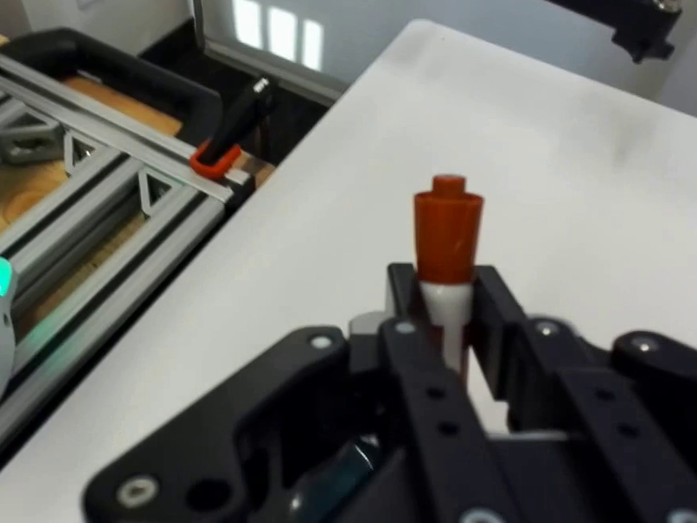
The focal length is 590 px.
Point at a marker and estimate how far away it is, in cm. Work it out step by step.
Position in the image: (448, 208)
Edge pixels: (418, 272), (473, 278)
Span in the image = sqrt((473 - 418)**2 + (278 - 272)**2) = 55 px
True span ~ 1.5 cm
Depth = focal length * true span / span in the image = 590 * 1.5 / 55 = 16.1 cm
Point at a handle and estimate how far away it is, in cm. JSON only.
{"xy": [61, 53], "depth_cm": 55.3}
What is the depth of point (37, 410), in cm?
34.7
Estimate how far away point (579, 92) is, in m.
0.579
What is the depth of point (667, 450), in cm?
8.3
